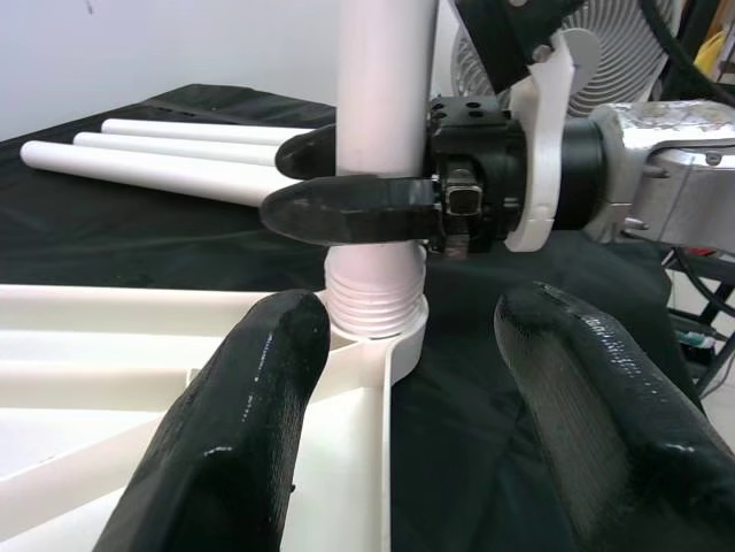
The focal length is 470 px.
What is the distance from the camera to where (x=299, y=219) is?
0.578ft

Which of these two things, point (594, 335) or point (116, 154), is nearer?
point (594, 335)

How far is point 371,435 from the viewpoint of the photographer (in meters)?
0.210

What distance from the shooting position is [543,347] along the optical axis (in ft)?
0.264

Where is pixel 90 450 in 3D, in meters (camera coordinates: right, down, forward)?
(-0.105, 0.065, 0.174)

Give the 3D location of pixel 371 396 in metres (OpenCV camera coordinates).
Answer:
(0.000, 0.059, 0.228)

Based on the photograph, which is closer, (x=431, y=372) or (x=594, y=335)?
(x=594, y=335)

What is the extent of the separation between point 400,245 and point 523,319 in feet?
0.407

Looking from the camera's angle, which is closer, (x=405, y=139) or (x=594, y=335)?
(x=594, y=335)

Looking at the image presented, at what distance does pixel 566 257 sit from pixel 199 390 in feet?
1.098

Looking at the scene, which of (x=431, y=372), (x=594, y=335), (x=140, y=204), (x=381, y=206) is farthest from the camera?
(x=140, y=204)

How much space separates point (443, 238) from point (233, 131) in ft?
1.171

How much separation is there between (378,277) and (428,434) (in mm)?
81

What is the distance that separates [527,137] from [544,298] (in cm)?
10.5

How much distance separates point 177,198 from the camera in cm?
40.0

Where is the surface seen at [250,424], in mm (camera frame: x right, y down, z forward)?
(-16, 19, 61)

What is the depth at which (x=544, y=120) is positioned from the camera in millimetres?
167

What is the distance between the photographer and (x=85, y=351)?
0.241 m

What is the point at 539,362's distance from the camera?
0.082 m

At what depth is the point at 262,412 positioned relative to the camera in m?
0.063

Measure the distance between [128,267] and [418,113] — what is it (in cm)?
24.0

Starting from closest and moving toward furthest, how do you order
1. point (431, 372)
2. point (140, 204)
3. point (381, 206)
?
point (381, 206)
point (431, 372)
point (140, 204)

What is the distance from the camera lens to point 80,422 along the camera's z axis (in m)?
0.213
